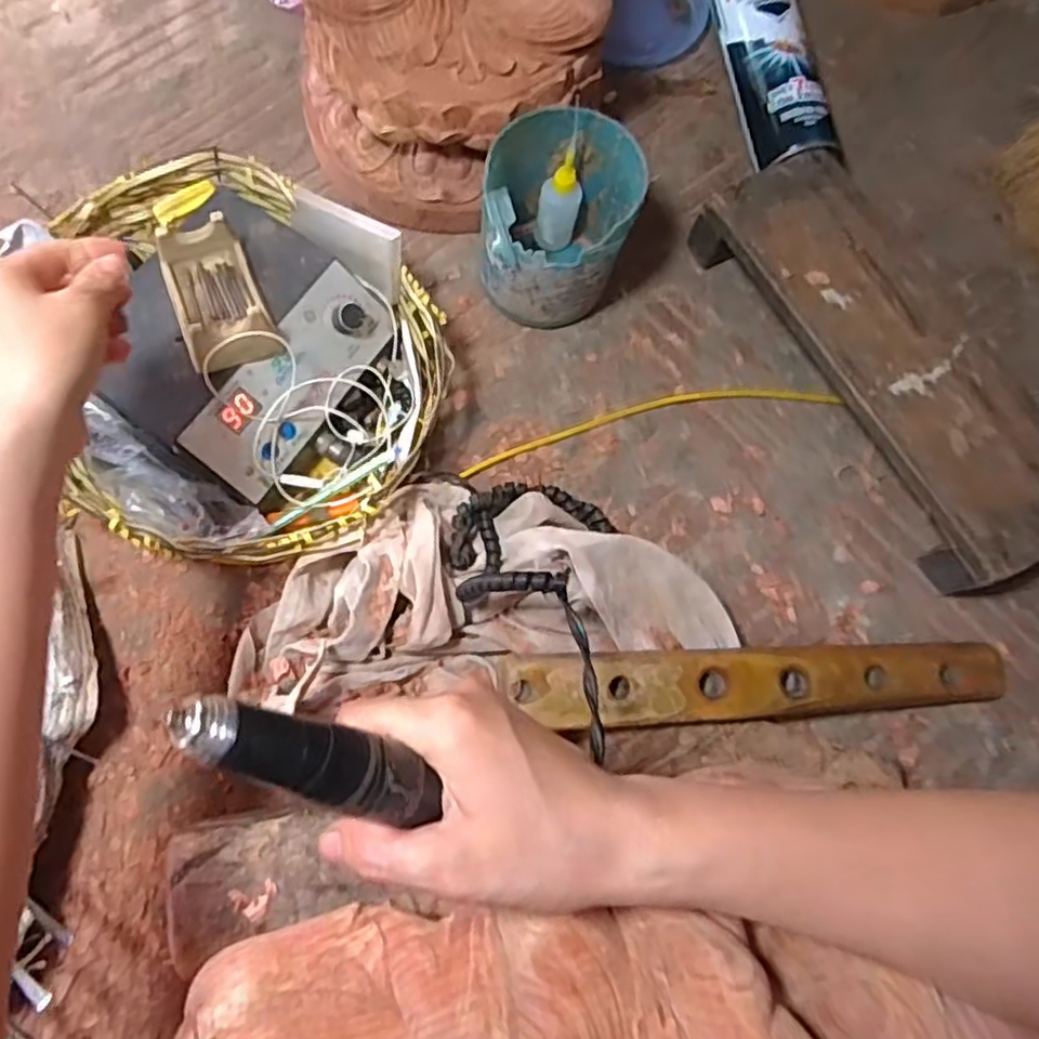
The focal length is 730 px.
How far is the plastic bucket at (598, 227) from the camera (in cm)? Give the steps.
Endpoints: (556, 106), (556, 328)
Physical size ≈ 16.8 cm
Size in the image = 328 − 106 = 222 px
Depth = focal length × physical size ÷ size in the image = 730 × 16.8 ÷ 222 = 55.2 cm
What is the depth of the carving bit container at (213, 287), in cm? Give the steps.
Endpoints: (191, 230), (243, 365)
Physical size ≈ 9.7 cm
Size in the image = √((243 − 191)² + (365 − 230)²) = 145 px
Depth = focal length × physical size ÷ size in the image = 730 × 9.7 ÷ 145 = 48.8 cm
